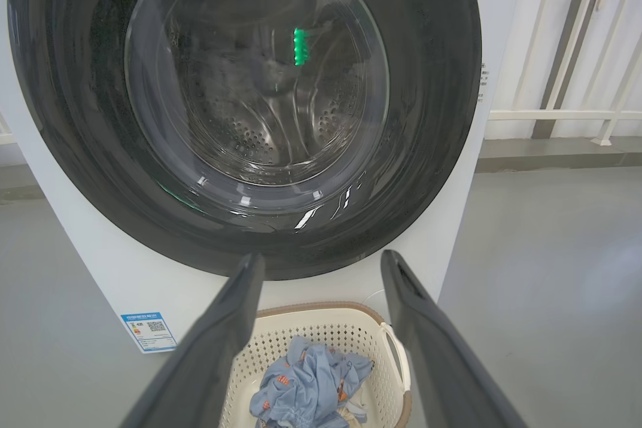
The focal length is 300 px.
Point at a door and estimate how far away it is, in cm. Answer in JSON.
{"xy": [434, 150], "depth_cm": 35.8}
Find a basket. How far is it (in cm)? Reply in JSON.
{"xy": [319, 331], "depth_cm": 51.5}
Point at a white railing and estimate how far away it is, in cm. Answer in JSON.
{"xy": [606, 113], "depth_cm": 135.4}
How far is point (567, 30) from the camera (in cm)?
119.2
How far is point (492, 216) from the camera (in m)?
0.981
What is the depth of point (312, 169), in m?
0.424
